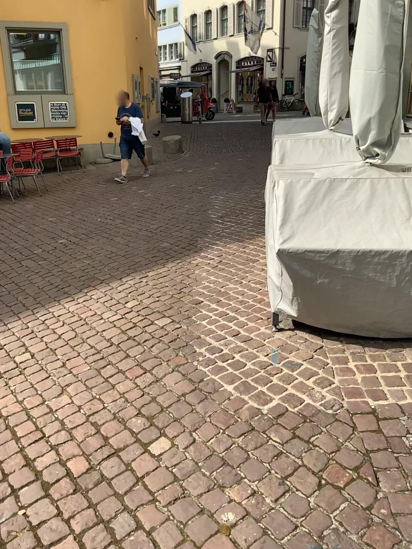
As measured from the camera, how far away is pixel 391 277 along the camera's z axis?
2.56 metres

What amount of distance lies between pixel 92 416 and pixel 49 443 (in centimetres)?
23

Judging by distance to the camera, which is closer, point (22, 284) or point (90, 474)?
point (90, 474)

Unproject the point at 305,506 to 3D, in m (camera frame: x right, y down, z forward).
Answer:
(0.35, 0.83, 1.74)

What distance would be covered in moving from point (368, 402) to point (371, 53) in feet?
6.28

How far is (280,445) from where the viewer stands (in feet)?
6.69

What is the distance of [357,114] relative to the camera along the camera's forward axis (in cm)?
285

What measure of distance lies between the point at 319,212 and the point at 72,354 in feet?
5.50

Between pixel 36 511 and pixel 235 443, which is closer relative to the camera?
pixel 36 511

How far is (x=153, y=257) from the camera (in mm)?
4484

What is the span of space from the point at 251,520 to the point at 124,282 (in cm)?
251

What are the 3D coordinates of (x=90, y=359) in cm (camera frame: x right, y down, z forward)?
(-68, 50, 285)

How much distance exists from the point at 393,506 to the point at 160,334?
5.53 ft

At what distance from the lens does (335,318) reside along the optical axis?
281 cm

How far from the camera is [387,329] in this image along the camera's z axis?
9.01 ft

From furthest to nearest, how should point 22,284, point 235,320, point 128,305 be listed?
point 22,284 > point 128,305 > point 235,320

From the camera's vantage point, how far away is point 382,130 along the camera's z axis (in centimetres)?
290

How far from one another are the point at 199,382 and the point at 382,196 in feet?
4.76

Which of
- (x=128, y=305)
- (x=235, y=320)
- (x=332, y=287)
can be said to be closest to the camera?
(x=332, y=287)

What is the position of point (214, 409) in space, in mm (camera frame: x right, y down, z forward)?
(42, 641, 2308)

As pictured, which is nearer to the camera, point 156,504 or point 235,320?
point 156,504

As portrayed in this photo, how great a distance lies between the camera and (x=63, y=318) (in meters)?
3.42

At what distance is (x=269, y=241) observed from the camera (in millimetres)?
2612
